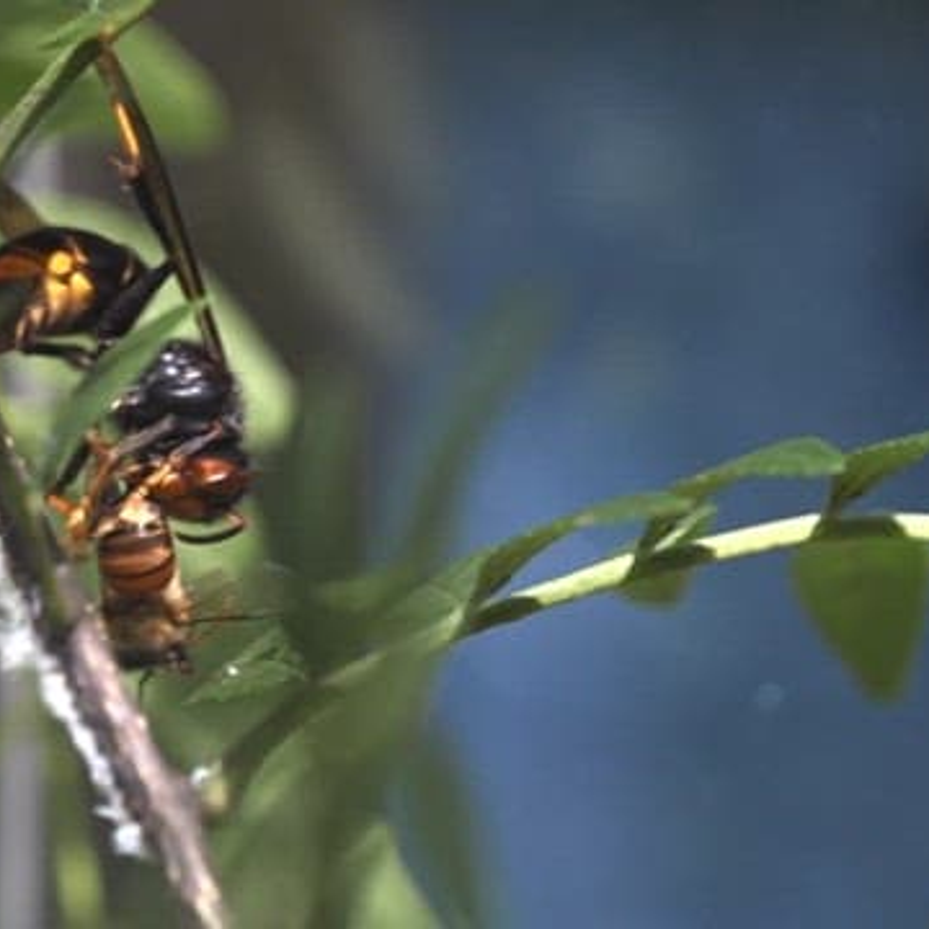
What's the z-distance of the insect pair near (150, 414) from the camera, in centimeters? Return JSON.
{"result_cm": 23.0}
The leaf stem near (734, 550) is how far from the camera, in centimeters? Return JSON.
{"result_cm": 20.2}
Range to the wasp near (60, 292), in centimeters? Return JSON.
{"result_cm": 22.8}
